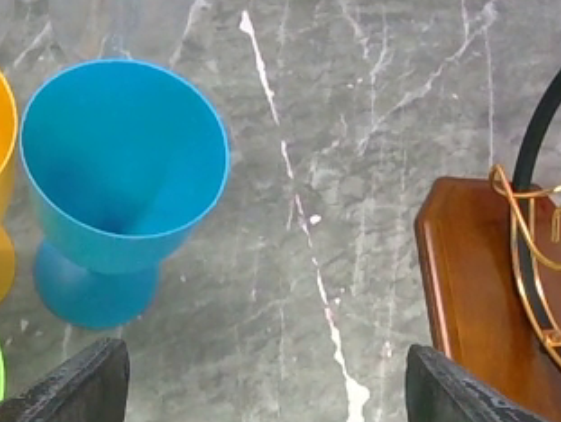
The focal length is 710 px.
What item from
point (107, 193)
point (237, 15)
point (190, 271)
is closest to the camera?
point (107, 193)

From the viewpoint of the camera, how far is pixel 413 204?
0.53 meters

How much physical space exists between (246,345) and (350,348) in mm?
72

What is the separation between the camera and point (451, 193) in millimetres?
527

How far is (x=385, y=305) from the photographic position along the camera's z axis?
485 millimetres

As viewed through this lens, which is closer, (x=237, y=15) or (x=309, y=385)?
(x=309, y=385)

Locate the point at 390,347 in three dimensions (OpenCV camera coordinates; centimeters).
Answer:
(7.4, 9.3, 47.4)

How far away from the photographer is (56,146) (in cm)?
32.3

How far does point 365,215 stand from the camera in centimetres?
51.0

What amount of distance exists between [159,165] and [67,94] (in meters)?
0.06

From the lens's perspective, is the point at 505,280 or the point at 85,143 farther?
the point at 505,280

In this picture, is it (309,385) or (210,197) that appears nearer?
(210,197)

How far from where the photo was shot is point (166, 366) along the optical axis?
1.382 ft

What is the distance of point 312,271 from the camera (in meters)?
0.48

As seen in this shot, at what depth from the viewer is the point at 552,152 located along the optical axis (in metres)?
0.59

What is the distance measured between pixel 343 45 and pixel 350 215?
0.482 ft

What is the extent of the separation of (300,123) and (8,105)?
27.0cm

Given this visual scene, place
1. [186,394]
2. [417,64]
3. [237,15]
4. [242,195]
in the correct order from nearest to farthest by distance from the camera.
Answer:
[186,394], [242,195], [237,15], [417,64]

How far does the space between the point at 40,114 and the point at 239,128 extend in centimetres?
22.3

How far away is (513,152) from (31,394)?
1.738ft

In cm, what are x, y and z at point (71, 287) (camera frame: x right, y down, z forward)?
(-12.3, 4.5, 41.1)

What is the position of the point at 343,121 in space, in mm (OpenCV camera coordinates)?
(47, -66, 538)

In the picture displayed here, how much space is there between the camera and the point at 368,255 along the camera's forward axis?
0.50 metres
